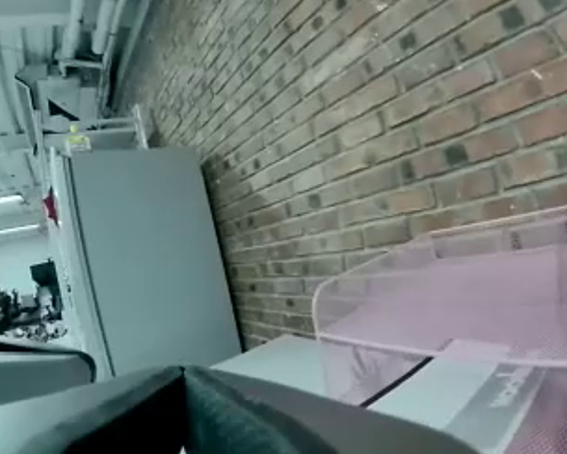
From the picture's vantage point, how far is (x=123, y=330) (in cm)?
73.3

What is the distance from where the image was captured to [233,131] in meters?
0.956

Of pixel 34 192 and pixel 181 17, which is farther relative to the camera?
pixel 34 192

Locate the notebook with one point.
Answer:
(480,386)

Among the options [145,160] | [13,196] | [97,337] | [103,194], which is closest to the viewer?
[97,337]

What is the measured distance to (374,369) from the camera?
296mm

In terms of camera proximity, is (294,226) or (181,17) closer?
(294,226)

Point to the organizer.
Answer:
(558, 300)

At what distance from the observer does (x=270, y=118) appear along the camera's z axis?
82.6cm

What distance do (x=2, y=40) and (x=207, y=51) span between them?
68.00 inches

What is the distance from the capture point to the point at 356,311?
29.7 cm

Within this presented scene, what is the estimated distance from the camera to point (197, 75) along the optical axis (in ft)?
3.414

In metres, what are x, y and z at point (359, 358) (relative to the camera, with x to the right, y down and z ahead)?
(0.085, 0.134, 0.290)

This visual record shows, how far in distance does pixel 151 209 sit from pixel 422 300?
0.823 m

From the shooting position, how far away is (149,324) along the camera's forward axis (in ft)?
2.605

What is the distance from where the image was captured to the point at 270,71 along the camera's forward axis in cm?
78.1

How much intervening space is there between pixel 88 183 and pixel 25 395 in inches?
33.33

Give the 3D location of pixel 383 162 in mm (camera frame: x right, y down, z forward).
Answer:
(219, -135, 622)

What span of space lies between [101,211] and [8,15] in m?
1.532
